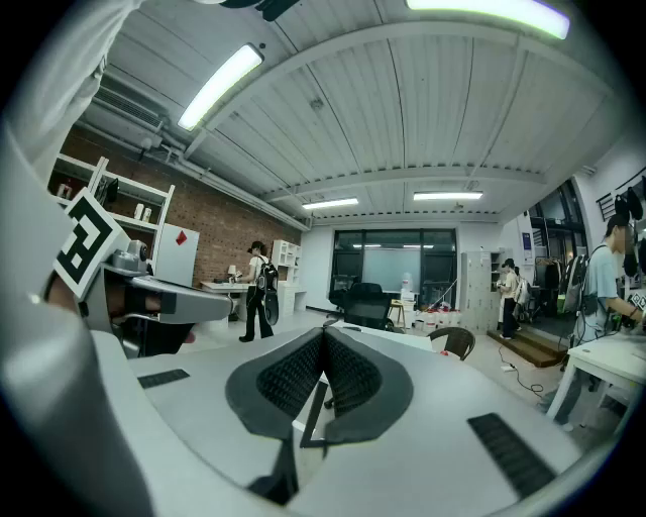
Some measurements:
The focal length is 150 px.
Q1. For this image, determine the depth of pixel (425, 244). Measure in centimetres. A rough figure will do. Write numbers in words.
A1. three hundred sixty-nine centimetres

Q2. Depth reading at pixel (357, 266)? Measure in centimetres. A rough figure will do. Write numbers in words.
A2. four hundred forty-six centimetres

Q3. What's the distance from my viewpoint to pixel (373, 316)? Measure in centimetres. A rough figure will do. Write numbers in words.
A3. one hundred forty-eight centimetres

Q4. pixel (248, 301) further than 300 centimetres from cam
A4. no

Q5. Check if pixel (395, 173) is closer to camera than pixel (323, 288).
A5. yes

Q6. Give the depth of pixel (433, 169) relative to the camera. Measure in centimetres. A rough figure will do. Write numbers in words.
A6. one hundred eighty-eight centimetres

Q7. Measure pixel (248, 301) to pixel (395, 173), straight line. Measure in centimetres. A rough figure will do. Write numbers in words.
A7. two hundred eighty-three centimetres

